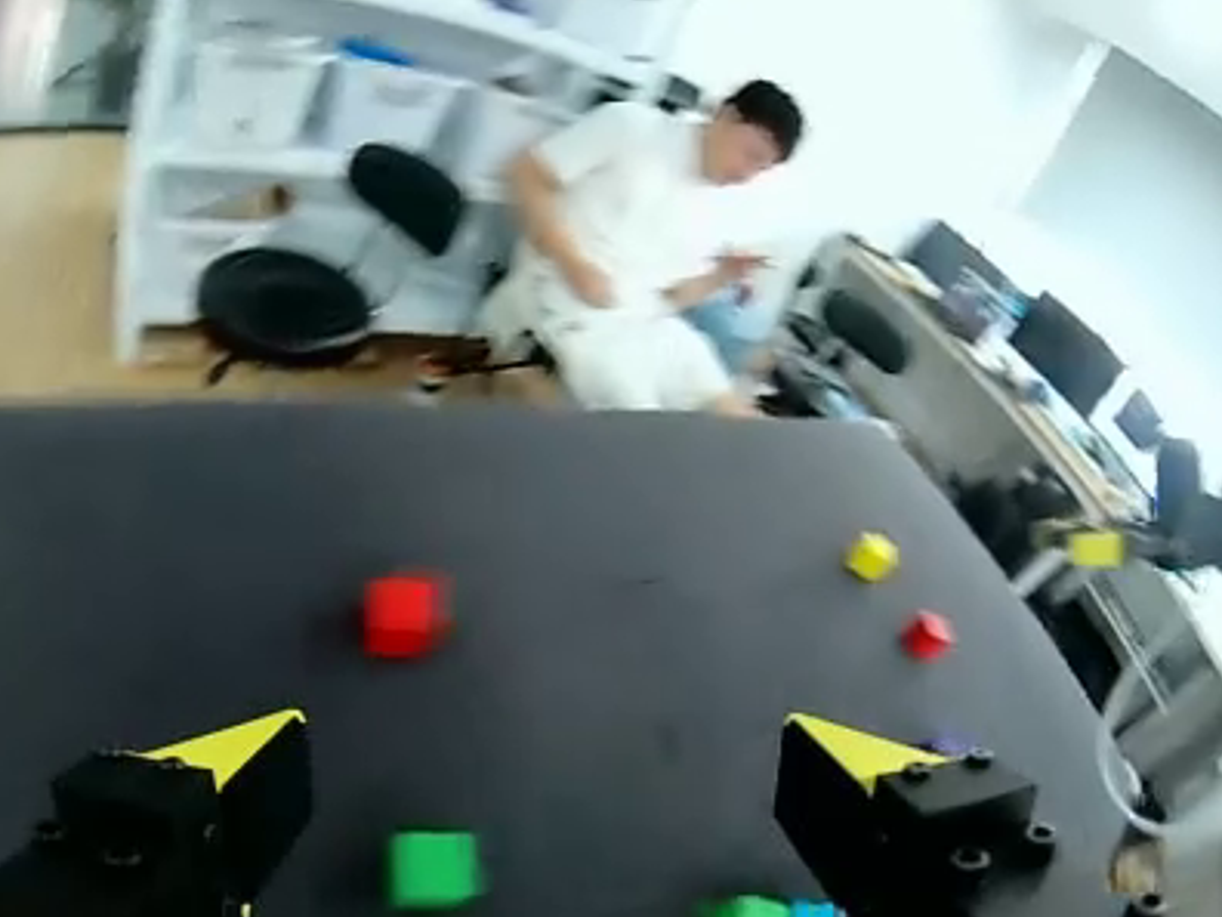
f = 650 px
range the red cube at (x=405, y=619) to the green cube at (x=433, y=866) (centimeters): 13
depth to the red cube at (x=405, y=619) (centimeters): 32
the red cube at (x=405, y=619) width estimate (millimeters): 42
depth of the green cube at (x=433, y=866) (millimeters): 239
